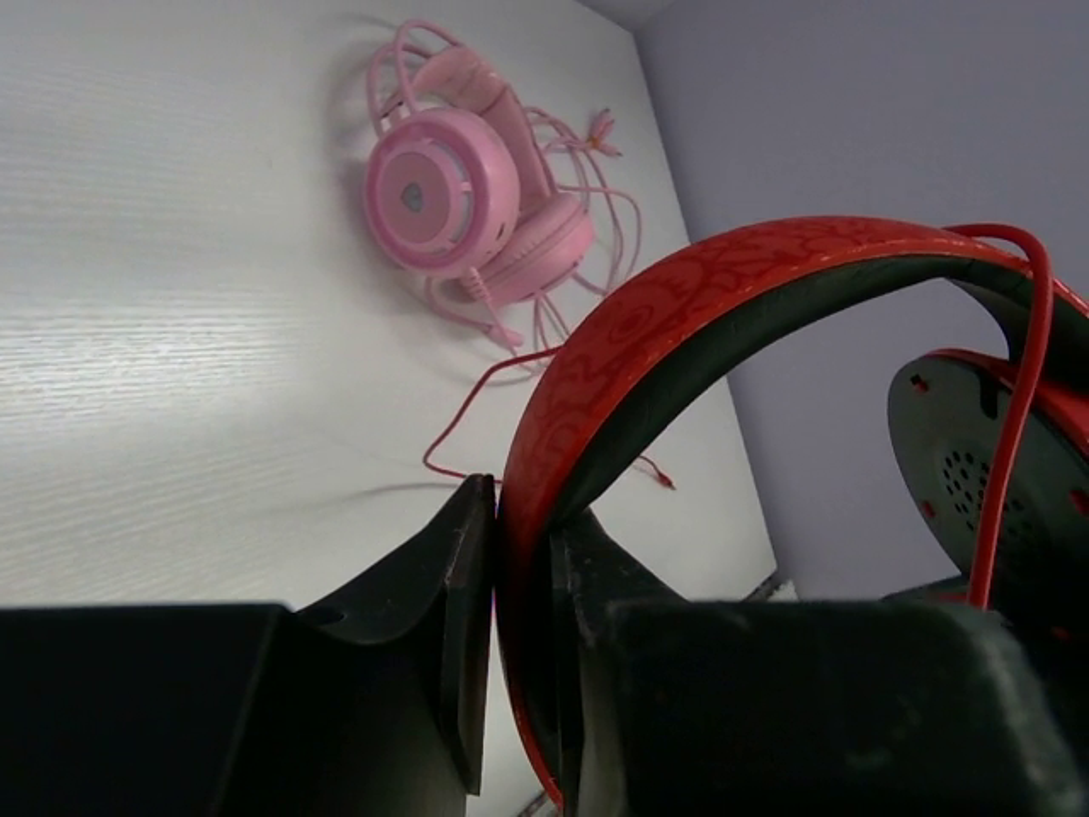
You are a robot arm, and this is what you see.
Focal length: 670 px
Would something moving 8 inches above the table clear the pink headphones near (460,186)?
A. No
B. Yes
B

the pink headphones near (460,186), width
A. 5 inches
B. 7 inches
B

